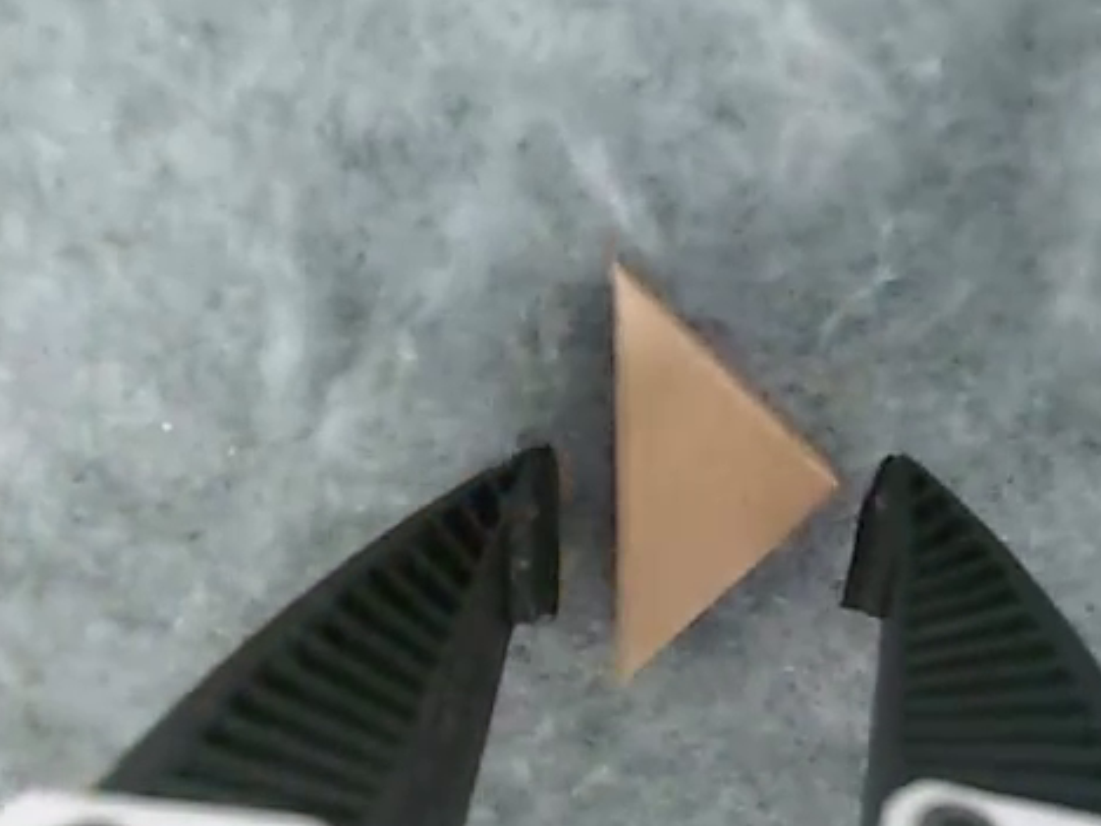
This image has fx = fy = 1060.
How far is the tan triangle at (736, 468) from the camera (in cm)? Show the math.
Actual span: about 2.4 cm
Opposite edges: (615, 470), (829, 467)
Apparent span = sqrt((829 - 615)^2 + (470 - 467)^2) = 214 px
Depth = focal length * actual span / apparent span = 1060 * 2.4 / 214 = 11.9 cm
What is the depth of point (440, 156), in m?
0.12
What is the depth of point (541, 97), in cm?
11.6
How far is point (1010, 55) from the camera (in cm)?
12.2
